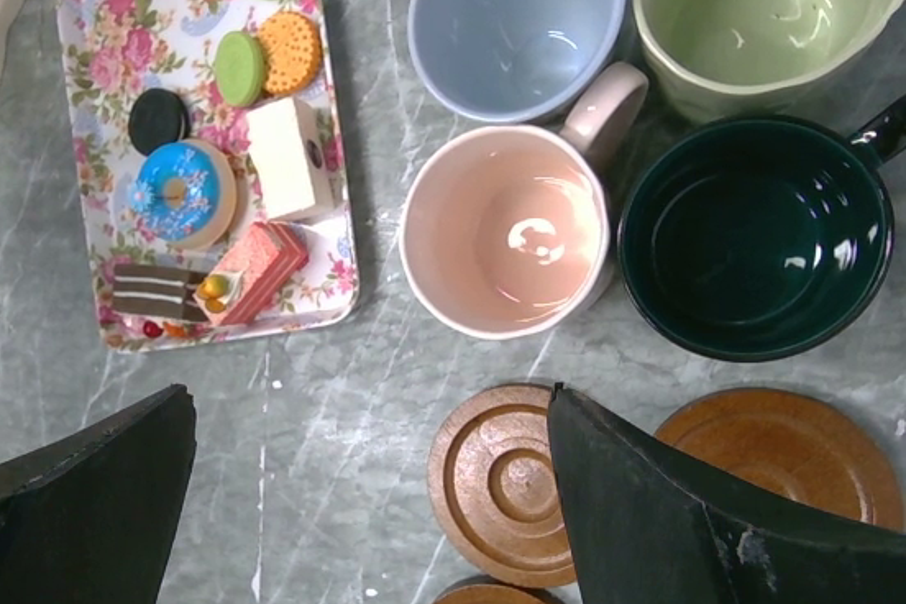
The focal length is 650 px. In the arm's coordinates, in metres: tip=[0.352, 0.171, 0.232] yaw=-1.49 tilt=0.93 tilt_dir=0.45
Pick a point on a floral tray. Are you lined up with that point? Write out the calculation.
Floral tray: pixel (138, 32)
Where the gripper would land, going straight down: (565, 344)
Error right in the image ≈ -0.291 m
Error up in the image ≈ 0.211 m
Image right, in the arm's axes = (cos(yaw), sin(yaw)) = (cos(-1.49), sin(-1.49)) = (0.081, -0.997)
Image up, in the arm's axes = (-sin(yaw), cos(yaw)) = (0.997, 0.081)
Move = error right × image right + error up × image up = -0.291 × (0.081, -0.997) + 0.211 × (0.997, 0.081) = (0.187, 0.307) m
New position = tip + move = (0.352, 0.171) + (0.187, 0.307) = (0.539, 0.478) m
Distance to move = √(0.187² + 0.307²) = 0.359 m
Lined up (within 0.02 m)? 0.359 ≥ 0.02, so no
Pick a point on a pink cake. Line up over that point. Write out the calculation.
Pink cake: pixel (261, 261)
Where the gripper would land, going straight down: (565, 344)
Error right in the image ≈ -0.166 m
Error up in the image ≈ 0.047 m
Image right, in the arm's axes = (cos(yaw), sin(yaw)) = (cos(-1.49), sin(-1.49)) = (0.081, -0.997)
Image up, in the arm's axes = (-sin(yaw), cos(yaw)) = (0.997, 0.081)
Move = error right × image right + error up × image up = -0.166 × (0.081, -0.997) + 0.047 × (0.997, 0.081) = (0.033, 0.169) m
New position = tip + move = (0.352, 0.171) + (0.033, 0.169) = (0.385, 0.340) m
Distance to move = √(0.033² + 0.169²) = 0.172 m
Lined up already (within 0.02 m)? 0.172 ≥ 0.02, so no
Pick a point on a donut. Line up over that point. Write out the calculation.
Donut: pixel (186, 192)
Where the gripper would land, going straight down: (565, 344)
Error right in the image ≈ -0.221 m
Error up in the image ≈ 0.090 m
Image right, in the arm's axes = (cos(yaw), sin(yaw)) = (cos(-1.49), sin(-1.49)) = (0.081, -0.997)
Image up, in the arm's axes = (-sin(yaw), cos(yaw)) = (0.997, 0.081)
Move = error right × image right + error up × image up = -0.221 × (0.081, -0.997) + 0.090 × (0.997, 0.081) = (0.072, 0.228) m
New position = tip + move = (0.352, 0.171) + (0.072, 0.228) = (0.424, 0.399) m
Distance to move = √(0.072² + 0.228²) = 0.239 m
Lined up already (within 0.02 m)? 0.239 ≥ 0.02, so no
